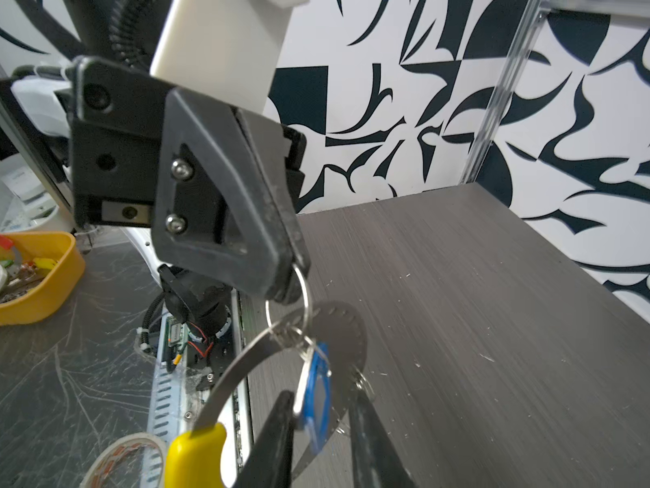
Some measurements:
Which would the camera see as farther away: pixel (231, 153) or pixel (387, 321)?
Pixel (387, 321)
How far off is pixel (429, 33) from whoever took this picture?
59 centimeters
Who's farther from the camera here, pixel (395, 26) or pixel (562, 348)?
Pixel (395, 26)
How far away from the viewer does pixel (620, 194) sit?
54 centimeters
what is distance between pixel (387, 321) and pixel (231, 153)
45 centimeters
